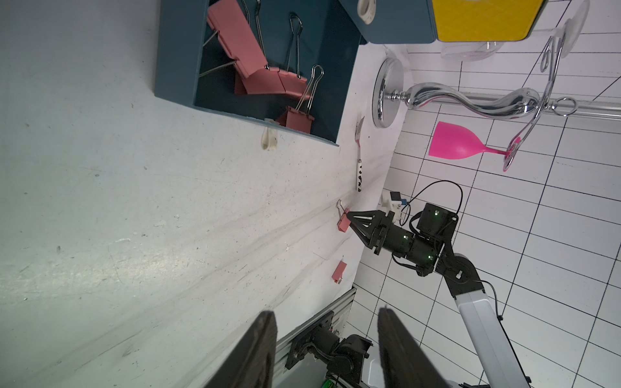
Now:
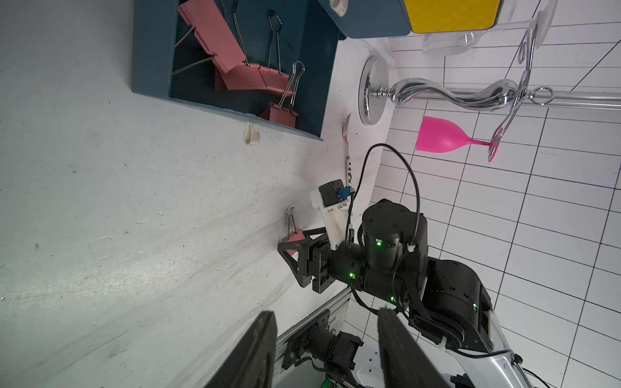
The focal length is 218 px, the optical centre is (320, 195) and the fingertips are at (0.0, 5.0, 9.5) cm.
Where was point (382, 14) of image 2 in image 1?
[409, 22]
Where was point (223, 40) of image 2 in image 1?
[246, 44]
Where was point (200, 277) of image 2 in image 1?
[212, 279]
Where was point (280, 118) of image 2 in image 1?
[296, 122]
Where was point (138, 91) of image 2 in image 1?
[160, 95]
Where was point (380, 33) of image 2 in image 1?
[404, 40]
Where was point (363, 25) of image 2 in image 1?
[388, 32]
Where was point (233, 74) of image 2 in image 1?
[253, 79]
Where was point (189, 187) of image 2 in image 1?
[205, 190]
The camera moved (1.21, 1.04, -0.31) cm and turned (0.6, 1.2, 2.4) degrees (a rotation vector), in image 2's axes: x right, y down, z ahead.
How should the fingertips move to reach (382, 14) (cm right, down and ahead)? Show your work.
Same point in image 1: (409, 22)
Lens distortion: small
Without the rotation = (409, 22) rotated by (-0.6, -1.2, -2.4) degrees = (396, 24)
Shift in x = 396 − 382 = 14 px
Pixels from centre = 396 − 320 = 76 px
Depth = (focal length × move right − pixels from centre × move ahead) ÷ shift = (218 × 1.21 − 76 × (-0.31)) ÷ 14 = (263.78 − (-23.56)) ÷ 14 = 287.34 ÷ 14 = 20.5 cm
Right of the camera ≈ 5.8 cm
Down from the camera ≈ -15.9 cm
From the fingertips = (right, down, depth) − fingertips = (5.8, -15.9, 20.5) − (0.0, 5.0, 9.5) = (5.8, -20.9, 11.0) cm
Is that point where the fingertips would close? no
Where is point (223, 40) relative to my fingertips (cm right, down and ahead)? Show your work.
Same point in image 1: (246, 44)
Lens distortion: small, but non-square pixels can throw off triangulation
Depth ≈ 19.6 cm
Right of the camera ≈ -8.8 cm
Down from the camera ≈ -13.1 cm
From the fingertips = (right, down, depth) − fingertips = (-8.8, -13.1, 19.6) − (0.0, 5.0, 9.5) = (-8.8, -18.1, 10.1) cm
Is that point where the fingertips would close? no
